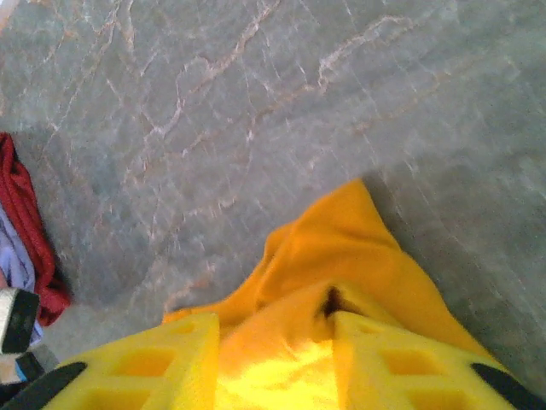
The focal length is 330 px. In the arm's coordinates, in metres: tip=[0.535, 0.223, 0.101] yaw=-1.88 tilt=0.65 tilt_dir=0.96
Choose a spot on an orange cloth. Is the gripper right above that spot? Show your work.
Orange cloth: pixel (334, 260)
Where the gripper would land: (285, 321)
Gap right in the image ~ -0.004 m
Gap up in the image ~ 0.003 m
Image right, in the arm's axes = (cos(yaw), sin(yaw)) = (cos(-1.88), sin(-1.88)) = (-0.304, -0.953)
Image up, in the arm's axes = (-sin(yaw), cos(yaw)) = (0.953, -0.304)
Move = gap right * image right + gap up * image up = -0.004 * (-0.304, -0.953) + 0.003 * (0.953, -0.304) = (0.004, 0.003) m
Target = tip + move = (0.535, 0.223) + (0.004, 0.003) = (0.539, 0.226) m
Distance to move = sqrt(0.004**2 + 0.003**2) = 0.005 m
Lined up (within 0.02 m)? 0.005 < 0.02, so yes
